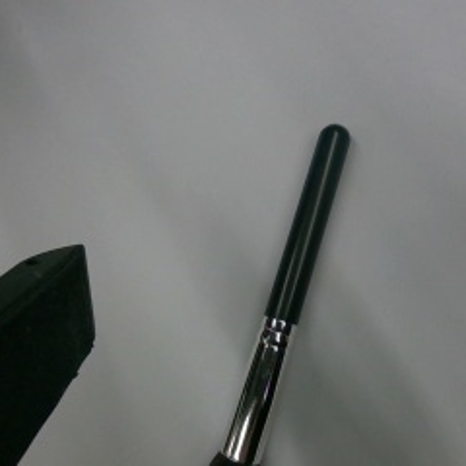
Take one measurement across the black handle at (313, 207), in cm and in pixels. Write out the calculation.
Physical span ≈ 7.1 cm
Edge pixels: (281, 318), (337, 124)
Apparent span = sqrt((337 - 281)^2 + (318 - 124)^2) = 202 px
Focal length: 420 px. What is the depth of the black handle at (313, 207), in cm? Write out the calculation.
Depth = focal length * physical span / apparent span = 420 * 7.1 / 202 = 14.8 cm
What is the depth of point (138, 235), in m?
0.163
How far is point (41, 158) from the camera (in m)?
0.175
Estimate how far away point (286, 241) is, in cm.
14.8
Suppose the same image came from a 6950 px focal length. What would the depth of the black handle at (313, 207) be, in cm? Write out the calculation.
Depth = focal length * physical span / apparent span = 6950 * 7.1 / 202 = 244.3 cm
